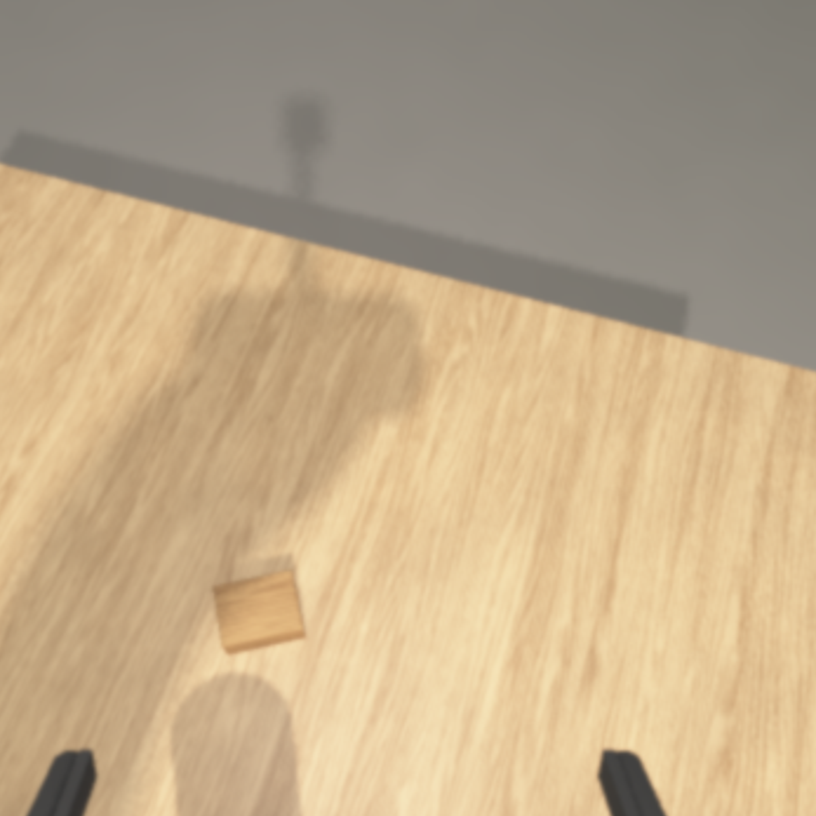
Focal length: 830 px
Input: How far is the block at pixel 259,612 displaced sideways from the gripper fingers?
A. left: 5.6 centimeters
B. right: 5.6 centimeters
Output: A. left: 5.6 centimeters
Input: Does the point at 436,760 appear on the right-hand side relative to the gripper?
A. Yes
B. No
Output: A. Yes
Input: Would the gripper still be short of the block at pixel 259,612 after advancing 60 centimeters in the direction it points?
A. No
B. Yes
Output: A. No
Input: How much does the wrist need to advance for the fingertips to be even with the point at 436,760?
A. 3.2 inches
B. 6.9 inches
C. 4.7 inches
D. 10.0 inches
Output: D. 10.0 inches
